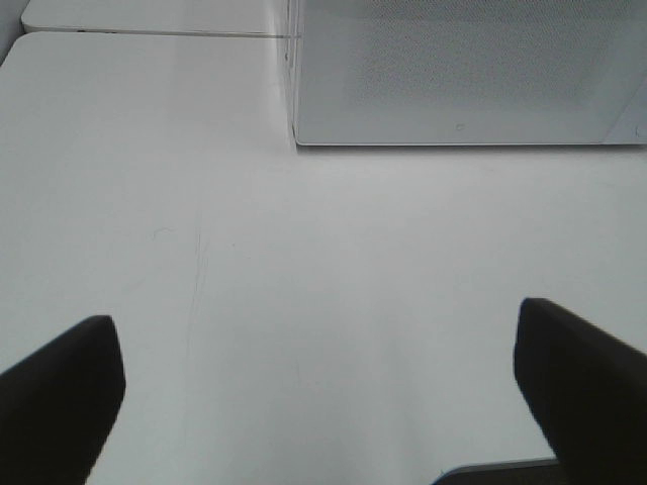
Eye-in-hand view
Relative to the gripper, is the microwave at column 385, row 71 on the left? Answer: No.
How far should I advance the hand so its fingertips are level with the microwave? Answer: 403 millimetres more.
